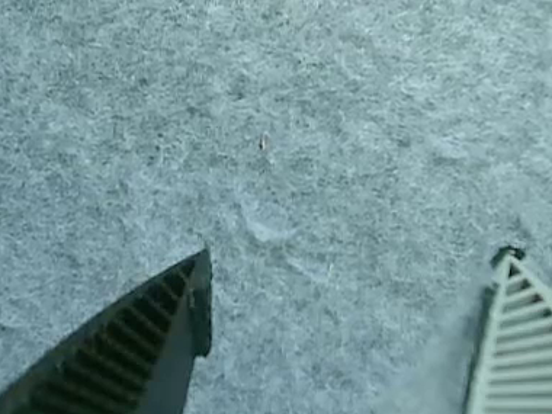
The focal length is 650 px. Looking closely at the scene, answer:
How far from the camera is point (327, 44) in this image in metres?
0.184

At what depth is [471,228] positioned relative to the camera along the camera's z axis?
0.176 m

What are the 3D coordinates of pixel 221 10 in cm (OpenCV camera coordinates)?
(-1.6, -5.6, 18.5)

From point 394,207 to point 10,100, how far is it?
11.0 cm

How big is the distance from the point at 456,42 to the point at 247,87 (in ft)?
0.194

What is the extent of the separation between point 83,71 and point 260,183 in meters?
0.060

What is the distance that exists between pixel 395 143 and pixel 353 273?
3.7 centimetres

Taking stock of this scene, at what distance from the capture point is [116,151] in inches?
7.01

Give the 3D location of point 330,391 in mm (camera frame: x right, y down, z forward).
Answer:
(13, 46, 169)

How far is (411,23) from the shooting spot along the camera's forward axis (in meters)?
0.185

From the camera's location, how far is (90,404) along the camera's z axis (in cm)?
9.1

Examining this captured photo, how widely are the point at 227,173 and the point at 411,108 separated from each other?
0.053 metres

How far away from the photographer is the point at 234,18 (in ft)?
0.607

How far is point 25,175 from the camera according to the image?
17.7cm

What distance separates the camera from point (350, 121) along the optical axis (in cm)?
18.0

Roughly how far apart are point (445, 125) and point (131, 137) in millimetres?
86

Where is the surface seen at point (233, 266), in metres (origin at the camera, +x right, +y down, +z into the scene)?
(-0.011, 0.016, 0.173)

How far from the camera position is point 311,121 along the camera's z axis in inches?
7.09
